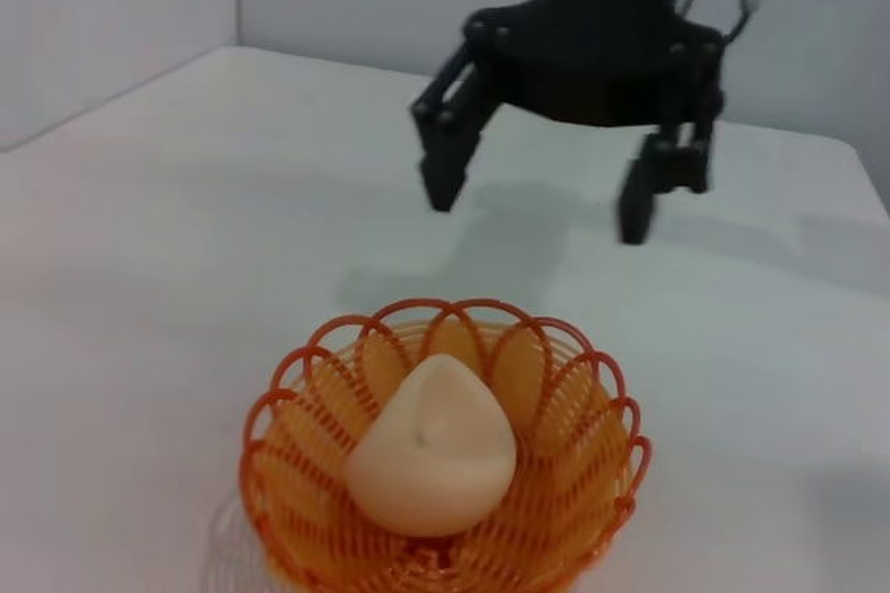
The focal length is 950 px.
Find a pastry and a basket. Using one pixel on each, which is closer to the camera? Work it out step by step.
Pastry: pixel (434, 448), depth ≈ 31.3 cm
Basket: pixel (551, 392), depth ≈ 39.4 cm
Depths: 31.3 < 39.4
Closer to the camera: pastry
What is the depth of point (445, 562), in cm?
31.4
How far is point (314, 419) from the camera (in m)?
0.346
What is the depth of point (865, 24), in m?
0.806
